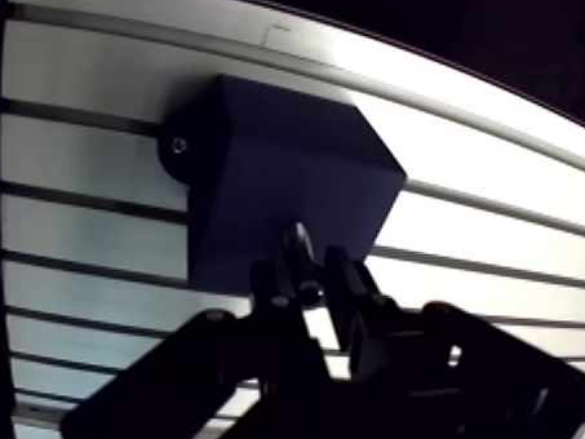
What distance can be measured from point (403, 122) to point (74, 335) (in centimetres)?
25.5

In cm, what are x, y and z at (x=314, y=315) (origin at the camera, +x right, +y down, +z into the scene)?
(1.6, 6.6, 33.8)

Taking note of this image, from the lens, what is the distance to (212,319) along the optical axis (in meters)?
0.13

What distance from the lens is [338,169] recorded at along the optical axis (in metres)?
0.19

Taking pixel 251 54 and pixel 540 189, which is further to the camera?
pixel 540 189

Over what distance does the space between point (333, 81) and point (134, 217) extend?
0.429ft

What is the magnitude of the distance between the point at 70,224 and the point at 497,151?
259mm

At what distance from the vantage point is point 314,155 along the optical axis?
0.18 m

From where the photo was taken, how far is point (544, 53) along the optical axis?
0.26 metres

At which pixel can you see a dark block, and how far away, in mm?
[282,164], 184 mm

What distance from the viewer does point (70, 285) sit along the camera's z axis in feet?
0.94

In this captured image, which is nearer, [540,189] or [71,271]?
[71,271]

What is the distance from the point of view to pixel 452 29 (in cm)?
24.1

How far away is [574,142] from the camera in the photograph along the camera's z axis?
0.30 meters

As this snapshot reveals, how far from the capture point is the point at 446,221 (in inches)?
12.27

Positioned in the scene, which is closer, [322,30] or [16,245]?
[322,30]

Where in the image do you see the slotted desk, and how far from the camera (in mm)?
(88, 222), 263 mm

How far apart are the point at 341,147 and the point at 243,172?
0.04 m

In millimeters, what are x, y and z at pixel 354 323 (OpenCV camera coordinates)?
(19, 30, 143)
